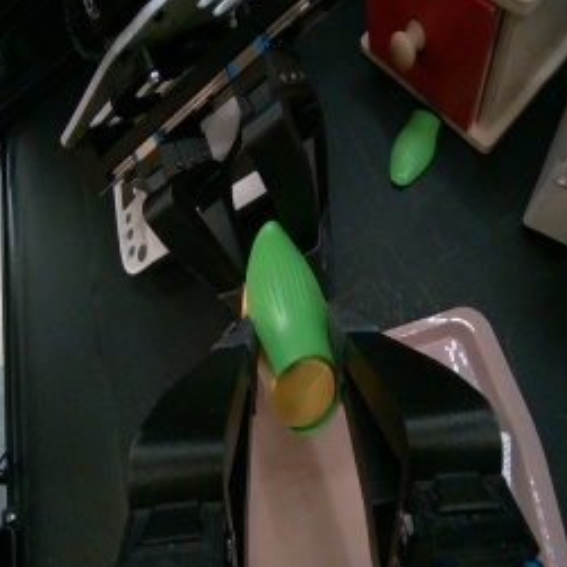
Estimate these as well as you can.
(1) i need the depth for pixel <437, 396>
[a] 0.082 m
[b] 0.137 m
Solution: a
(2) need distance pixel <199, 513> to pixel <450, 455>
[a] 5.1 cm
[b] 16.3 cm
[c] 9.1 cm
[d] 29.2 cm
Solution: a
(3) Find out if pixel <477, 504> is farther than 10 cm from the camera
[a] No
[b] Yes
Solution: a
